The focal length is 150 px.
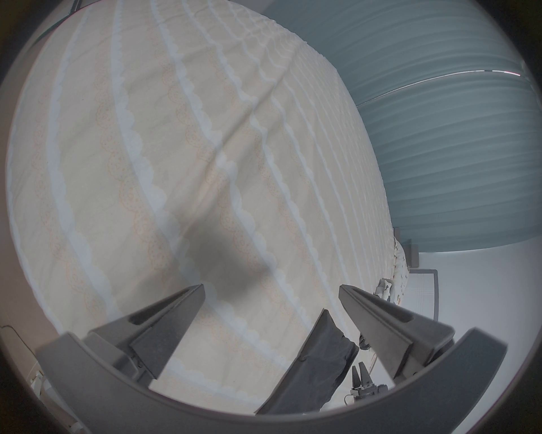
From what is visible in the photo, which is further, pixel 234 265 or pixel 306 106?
pixel 306 106

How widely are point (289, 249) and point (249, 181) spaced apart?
0.104m

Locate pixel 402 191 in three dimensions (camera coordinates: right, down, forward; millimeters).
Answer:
(1279, -246, 1108)

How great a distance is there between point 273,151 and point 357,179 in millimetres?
381

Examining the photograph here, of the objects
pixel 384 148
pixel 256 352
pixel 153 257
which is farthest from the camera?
pixel 384 148

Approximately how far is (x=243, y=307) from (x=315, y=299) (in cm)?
14.4

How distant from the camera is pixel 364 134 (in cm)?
76.0

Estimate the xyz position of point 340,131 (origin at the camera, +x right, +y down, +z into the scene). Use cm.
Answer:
(22.4, -27.5, 40.4)

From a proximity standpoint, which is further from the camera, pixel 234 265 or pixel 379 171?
pixel 379 171

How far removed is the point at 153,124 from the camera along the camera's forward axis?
0.097 metres

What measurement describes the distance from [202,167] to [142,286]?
11.4 centimetres

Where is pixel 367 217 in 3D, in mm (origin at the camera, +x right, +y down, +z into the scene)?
(351, 2, 474)

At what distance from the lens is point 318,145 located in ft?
0.937

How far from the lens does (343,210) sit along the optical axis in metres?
0.328

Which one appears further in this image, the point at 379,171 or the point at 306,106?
the point at 379,171

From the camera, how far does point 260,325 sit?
0.501ft

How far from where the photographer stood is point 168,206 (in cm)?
10.4

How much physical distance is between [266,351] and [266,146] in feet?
0.907

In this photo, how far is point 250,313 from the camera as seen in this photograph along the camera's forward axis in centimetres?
14.8

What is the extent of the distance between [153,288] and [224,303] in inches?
2.70

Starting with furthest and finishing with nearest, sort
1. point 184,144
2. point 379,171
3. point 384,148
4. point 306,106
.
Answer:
point 384,148 → point 379,171 → point 306,106 → point 184,144

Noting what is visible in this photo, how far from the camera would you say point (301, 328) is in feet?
0.659

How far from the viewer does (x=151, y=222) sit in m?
0.095
